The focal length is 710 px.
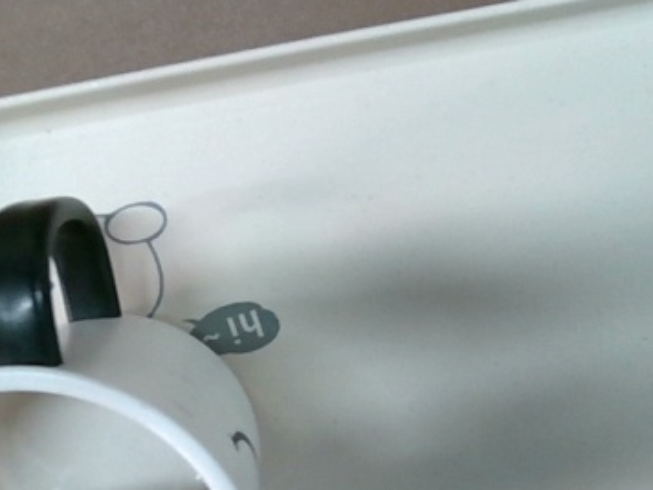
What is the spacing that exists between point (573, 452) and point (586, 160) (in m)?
0.092

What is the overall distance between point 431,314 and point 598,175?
0.210 ft

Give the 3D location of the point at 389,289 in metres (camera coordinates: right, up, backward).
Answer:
(0.019, -0.014, -0.223)

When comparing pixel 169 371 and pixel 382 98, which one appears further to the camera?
pixel 382 98

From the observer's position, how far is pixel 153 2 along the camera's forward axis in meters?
0.213

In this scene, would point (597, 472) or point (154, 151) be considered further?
point (597, 472)

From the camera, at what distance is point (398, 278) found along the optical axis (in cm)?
22.3

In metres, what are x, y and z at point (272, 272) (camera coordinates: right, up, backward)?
(-0.017, -0.009, -0.219)

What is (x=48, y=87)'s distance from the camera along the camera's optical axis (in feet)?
0.700

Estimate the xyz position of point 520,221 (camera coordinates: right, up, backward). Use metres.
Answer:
(0.058, 0.007, -0.224)

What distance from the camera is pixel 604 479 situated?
0.235m

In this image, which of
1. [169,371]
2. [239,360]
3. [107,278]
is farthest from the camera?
[239,360]

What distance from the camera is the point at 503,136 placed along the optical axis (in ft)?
0.726

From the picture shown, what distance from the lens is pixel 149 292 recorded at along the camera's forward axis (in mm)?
217

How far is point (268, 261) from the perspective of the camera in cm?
21.9

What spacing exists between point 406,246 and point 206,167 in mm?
65

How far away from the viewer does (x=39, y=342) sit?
0.471ft

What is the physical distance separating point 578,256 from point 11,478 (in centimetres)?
19.3

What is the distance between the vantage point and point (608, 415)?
0.232 m

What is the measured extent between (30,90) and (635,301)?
0.196 m

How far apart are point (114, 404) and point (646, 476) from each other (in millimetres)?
183

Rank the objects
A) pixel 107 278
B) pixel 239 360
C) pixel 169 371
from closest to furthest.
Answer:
pixel 169 371 → pixel 107 278 → pixel 239 360
